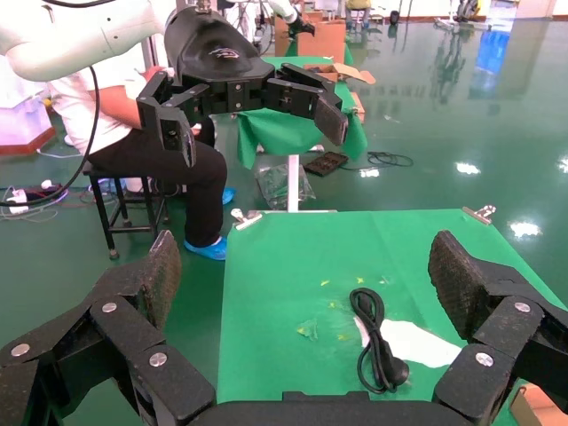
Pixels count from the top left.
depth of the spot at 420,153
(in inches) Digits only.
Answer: 107
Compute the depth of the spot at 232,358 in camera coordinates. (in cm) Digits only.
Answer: 58
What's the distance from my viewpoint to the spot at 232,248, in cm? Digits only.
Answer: 81
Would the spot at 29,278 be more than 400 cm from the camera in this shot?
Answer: No
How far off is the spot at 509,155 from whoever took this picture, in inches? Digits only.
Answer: 106
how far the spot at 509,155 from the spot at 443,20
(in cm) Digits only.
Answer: 392
